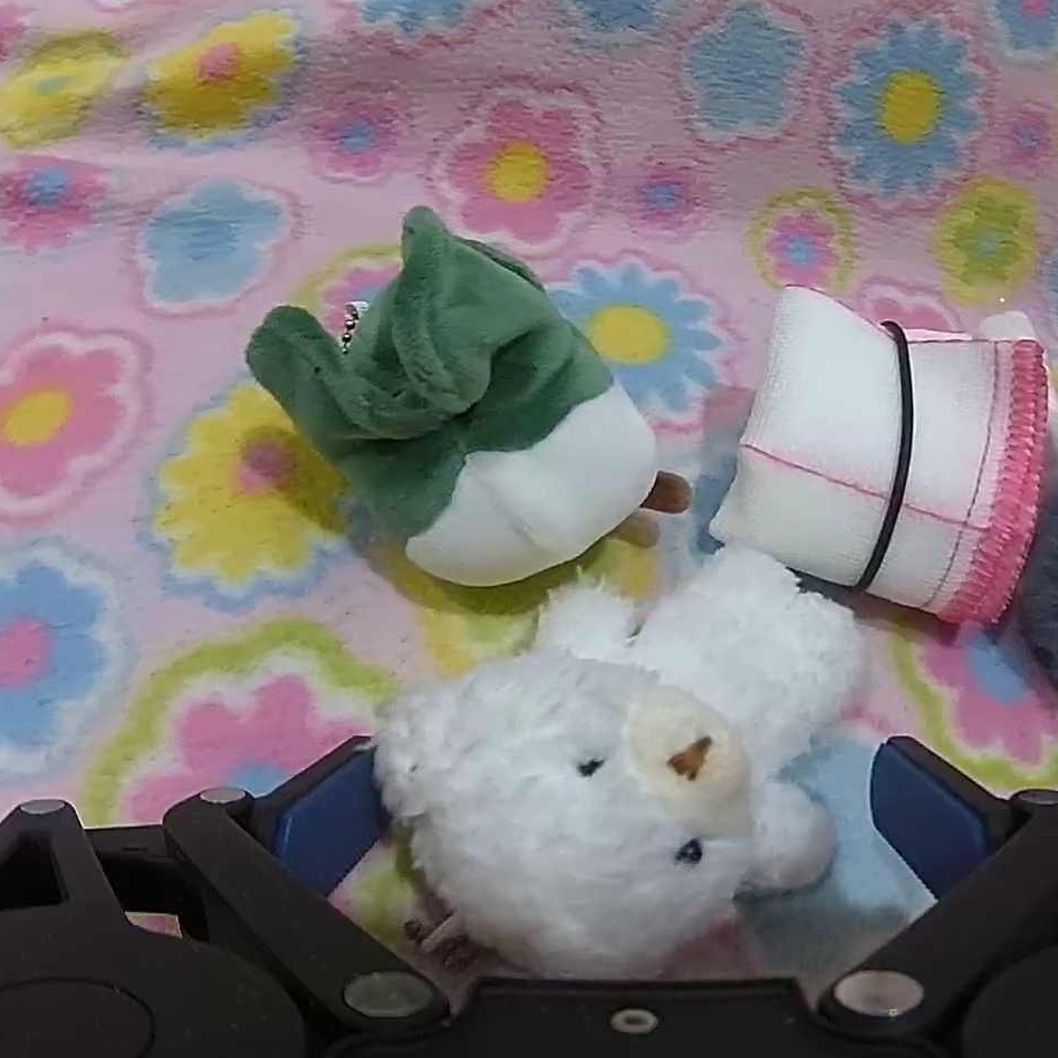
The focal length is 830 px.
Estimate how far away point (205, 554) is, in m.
0.168
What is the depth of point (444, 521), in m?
0.158
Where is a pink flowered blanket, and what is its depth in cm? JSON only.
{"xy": [37, 162], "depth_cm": 19.6}
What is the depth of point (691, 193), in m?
0.288
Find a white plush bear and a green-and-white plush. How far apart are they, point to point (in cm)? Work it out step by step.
White plush bear: at (588, 796), depth ≈ 11.5 cm
Green-and-white plush: at (483, 429), depth ≈ 15.2 cm
Gap in the image plane ≈ 6.2 cm
Depth gap = 15.2 - 11.5 = 3.7 cm
Total distance = √(gap in the image plane² + depth gap²) = √(6.2² + 3.7²) = 7.2 cm
